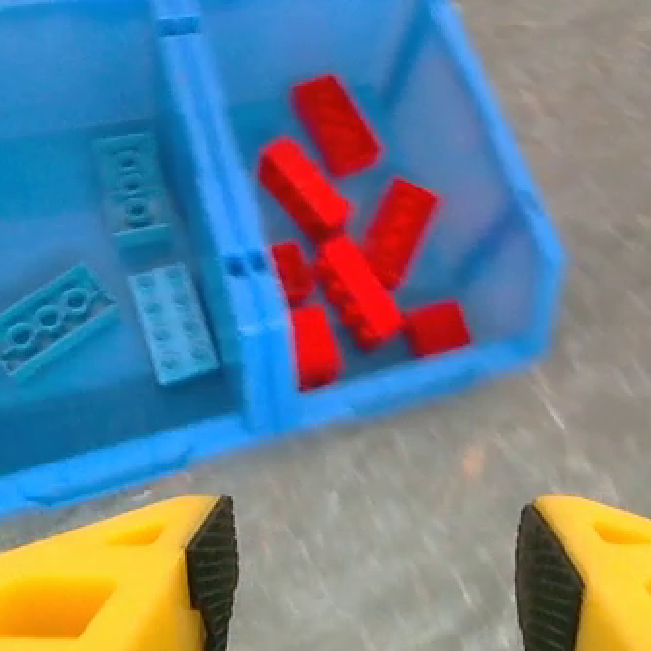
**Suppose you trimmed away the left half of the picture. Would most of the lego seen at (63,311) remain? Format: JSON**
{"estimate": "no"}

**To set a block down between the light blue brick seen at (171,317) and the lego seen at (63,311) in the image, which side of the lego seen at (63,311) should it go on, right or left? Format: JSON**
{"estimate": "right"}

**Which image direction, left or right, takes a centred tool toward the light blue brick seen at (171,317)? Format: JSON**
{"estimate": "left"}

